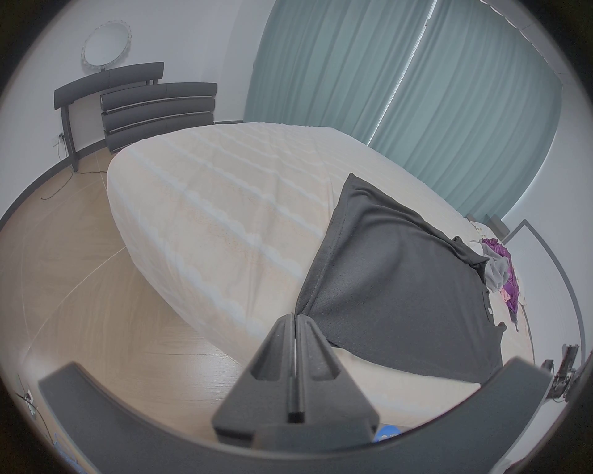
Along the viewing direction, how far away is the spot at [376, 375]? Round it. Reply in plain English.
The distance from the camera to the spot at [376, 375] is 12 cm.
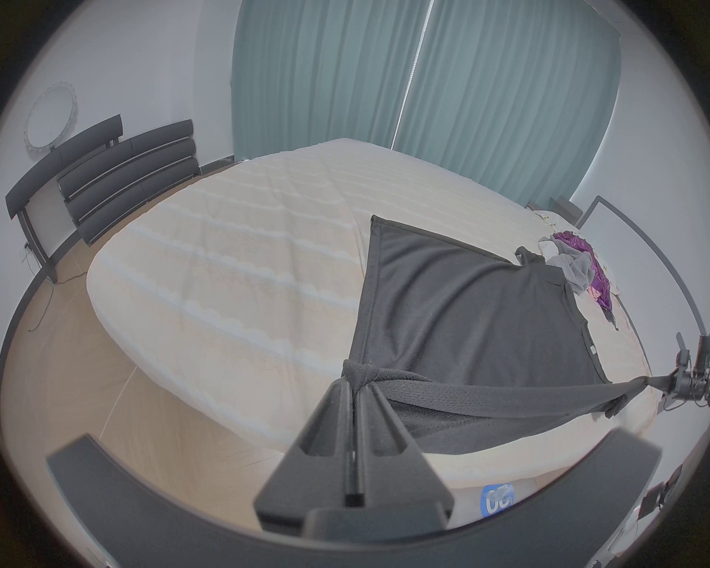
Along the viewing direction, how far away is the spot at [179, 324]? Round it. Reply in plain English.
The distance from the camera to the spot at [179, 324] is 16 cm.
